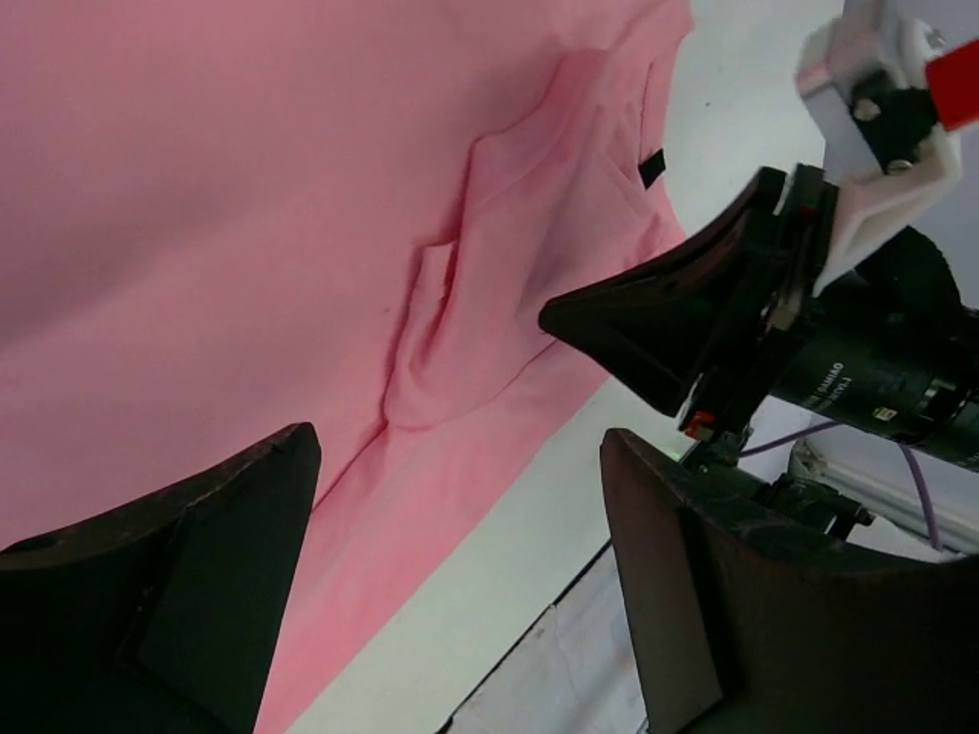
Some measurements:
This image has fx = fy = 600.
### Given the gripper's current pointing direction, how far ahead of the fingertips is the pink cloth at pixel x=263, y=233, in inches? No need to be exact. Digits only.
3

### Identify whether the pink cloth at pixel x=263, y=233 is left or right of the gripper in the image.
left

